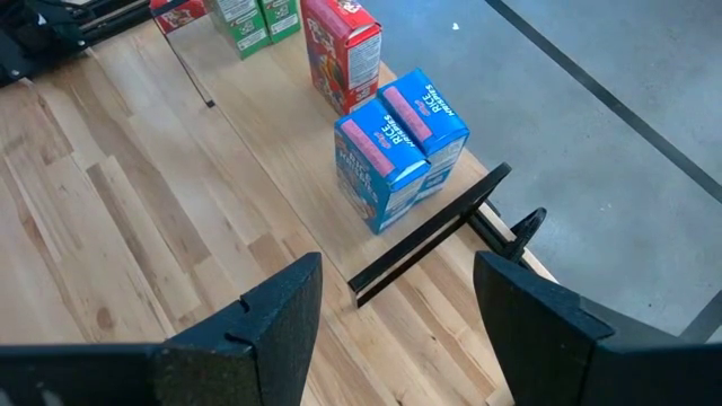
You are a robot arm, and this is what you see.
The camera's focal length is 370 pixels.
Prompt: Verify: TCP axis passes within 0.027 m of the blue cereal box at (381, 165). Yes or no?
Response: yes

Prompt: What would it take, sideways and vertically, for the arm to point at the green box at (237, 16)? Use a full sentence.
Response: Lining the jaws up with the green box at (237, 16) requires a translation of 0.154 m left and 0.107 m up.

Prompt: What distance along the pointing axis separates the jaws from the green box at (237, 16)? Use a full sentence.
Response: The forward distance from the fingertips along the tool axis to the green box at (237, 16) is 0.346 m.

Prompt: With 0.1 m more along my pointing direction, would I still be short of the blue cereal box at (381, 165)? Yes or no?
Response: yes

